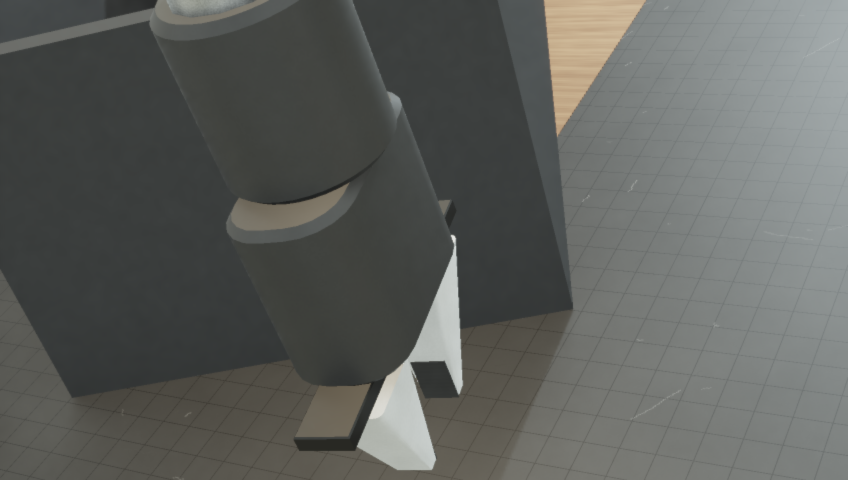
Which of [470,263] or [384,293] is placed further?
[470,263]

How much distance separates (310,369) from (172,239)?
323mm

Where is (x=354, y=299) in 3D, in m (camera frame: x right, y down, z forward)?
(-0.020, 0.017, 0.380)

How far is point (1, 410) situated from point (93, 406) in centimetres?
6.3

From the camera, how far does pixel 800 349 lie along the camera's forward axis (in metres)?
0.653

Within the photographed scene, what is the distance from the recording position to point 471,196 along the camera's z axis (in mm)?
680

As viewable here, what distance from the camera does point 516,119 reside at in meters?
0.652

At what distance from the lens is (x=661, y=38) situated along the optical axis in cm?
94.0

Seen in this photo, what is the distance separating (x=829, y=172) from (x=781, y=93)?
0.318ft

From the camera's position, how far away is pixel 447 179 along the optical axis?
675 millimetres

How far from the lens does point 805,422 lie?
2.015 ft

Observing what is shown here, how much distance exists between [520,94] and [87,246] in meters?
0.249

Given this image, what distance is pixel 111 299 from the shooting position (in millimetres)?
729

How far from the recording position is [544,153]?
0.727 meters

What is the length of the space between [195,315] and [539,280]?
19.3cm

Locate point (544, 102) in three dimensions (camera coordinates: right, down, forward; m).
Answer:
(0.074, -0.085, 0.808)

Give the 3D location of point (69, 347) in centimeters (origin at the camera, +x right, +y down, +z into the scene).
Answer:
(-20.3, 6.2, 75.1)

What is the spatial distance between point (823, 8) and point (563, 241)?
0.309m

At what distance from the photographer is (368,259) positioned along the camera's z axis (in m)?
0.379

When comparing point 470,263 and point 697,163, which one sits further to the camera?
point 697,163

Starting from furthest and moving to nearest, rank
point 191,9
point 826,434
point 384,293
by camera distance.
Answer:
point 826,434 > point 384,293 > point 191,9

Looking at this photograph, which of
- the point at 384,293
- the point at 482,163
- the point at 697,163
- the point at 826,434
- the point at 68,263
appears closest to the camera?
the point at 384,293
